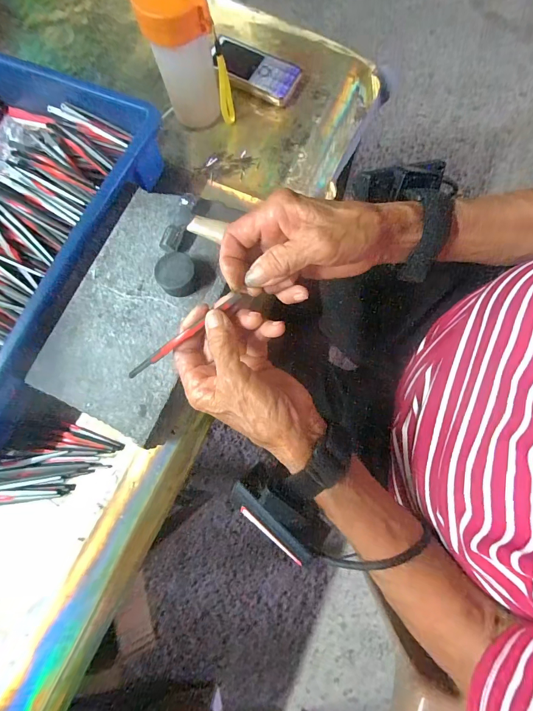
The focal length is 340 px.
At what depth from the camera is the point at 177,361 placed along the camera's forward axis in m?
0.253

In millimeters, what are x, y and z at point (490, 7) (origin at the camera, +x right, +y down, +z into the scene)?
(779, -1211, 1193)

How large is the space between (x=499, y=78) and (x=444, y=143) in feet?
0.931

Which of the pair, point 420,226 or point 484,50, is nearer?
point 420,226

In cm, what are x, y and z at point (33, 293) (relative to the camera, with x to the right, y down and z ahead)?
(-23.3, -6.2, 34.2)

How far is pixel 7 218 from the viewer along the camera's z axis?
0.350 metres

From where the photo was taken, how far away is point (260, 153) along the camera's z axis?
1.425ft

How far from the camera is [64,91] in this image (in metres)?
0.384

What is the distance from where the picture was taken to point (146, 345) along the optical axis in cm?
32.2

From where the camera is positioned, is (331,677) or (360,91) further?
(331,677)

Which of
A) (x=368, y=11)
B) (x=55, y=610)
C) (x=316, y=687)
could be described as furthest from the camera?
(x=368, y=11)

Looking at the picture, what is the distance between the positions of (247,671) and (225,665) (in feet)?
0.167

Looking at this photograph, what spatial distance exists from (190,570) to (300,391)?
759mm

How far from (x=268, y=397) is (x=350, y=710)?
3.001 ft

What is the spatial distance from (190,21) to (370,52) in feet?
3.896

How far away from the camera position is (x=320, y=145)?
440mm

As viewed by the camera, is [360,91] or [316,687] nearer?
[360,91]

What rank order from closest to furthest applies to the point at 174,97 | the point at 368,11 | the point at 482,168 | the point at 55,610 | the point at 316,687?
the point at 55,610 < the point at 174,97 < the point at 316,687 < the point at 482,168 < the point at 368,11

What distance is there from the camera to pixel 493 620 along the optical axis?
8.48 inches

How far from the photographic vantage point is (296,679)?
744 millimetres

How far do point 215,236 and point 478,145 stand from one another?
1130 mm

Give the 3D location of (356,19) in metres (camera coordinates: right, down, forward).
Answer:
(0.311, -1.154, 1.179)

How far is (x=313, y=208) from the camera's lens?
22.1cm
